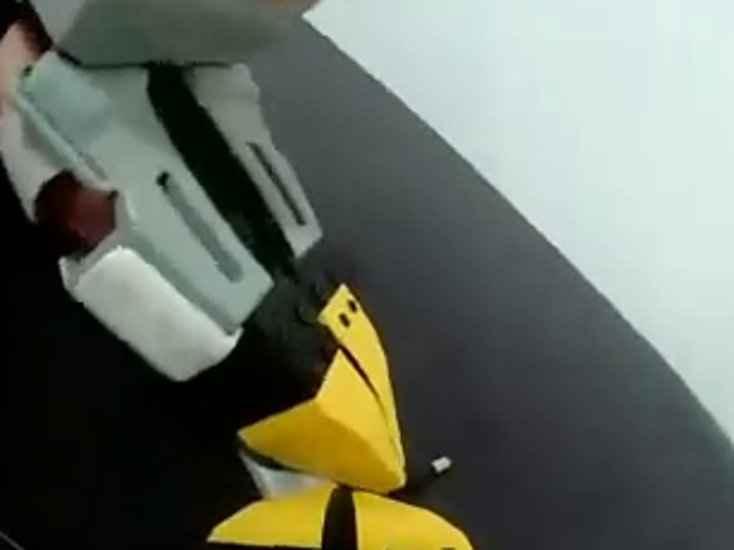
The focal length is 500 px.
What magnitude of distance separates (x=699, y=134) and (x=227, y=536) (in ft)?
1.481

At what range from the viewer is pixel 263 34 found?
10.9cm

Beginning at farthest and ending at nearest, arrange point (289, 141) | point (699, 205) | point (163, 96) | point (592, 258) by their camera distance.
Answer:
point (592, 258)
point (699, 205)
point (289, 141)
point (163, 96)

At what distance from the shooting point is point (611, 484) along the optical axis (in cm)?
21.6

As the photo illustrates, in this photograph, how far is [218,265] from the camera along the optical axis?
98mm

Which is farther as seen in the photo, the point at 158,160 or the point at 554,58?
the point at 554,58

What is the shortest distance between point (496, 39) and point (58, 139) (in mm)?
501

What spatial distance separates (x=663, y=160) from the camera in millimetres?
383

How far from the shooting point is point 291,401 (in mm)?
105

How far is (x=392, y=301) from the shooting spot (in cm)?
23.9

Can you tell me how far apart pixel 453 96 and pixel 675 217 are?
0.267m

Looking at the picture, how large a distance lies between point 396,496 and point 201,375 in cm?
8.3

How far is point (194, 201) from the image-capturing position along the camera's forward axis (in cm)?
9.6

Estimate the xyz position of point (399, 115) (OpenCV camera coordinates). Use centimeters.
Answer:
(3.5, -16.9, 51.7)

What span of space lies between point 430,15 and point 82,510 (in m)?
0.578

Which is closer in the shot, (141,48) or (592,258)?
(141,48)

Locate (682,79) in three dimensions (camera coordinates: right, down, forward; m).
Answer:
(0.282, -0.170, 0.360)

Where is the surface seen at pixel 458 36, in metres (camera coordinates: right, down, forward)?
(0.103, -0.262, 0.508)

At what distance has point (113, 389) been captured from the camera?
12.8cm

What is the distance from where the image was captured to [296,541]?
0.279 ft

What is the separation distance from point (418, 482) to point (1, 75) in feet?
0.542

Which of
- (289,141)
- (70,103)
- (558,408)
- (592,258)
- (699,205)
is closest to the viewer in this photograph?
(70,103)

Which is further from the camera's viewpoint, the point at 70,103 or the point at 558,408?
the point at 558,408
